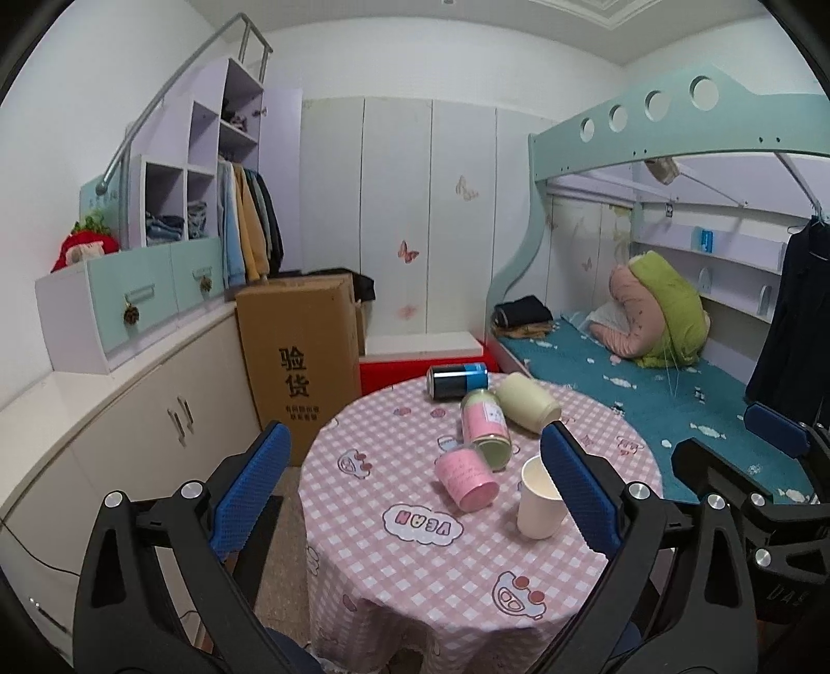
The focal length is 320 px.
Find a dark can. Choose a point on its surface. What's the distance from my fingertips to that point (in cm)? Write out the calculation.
Where the fingertips would meet: at (415, 416), depth: about 13.1 cm
Dark can: at (447, 382), depth: about 58.3 cm
Ahead = object depth - fingertip depth = 58.3 - 13.1 = 45.2 cm
Right of the fingertips: about 5.9 cm
Down from the fingertips: about 5.6 cm
Straight-line distance = sqrt(ahead^2 + right^2 + down^2) = sqrt(45.2^2 + 5.9^2 + 5.6^2) = 45.9 cm
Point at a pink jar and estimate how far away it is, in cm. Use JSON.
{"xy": [465, 474], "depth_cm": 34.5}
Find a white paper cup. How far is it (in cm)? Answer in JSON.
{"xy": [543, 511], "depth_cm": 26.9}
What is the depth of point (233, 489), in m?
0.069
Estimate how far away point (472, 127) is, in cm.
157.5
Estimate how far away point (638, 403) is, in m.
1.008
